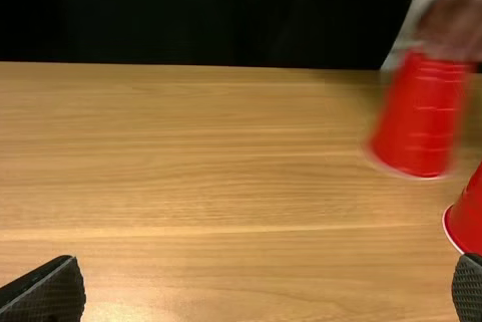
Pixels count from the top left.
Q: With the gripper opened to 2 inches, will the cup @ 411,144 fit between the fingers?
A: no
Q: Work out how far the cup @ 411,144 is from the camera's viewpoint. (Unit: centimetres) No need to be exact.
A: 39
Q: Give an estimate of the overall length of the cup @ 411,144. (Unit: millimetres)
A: 115
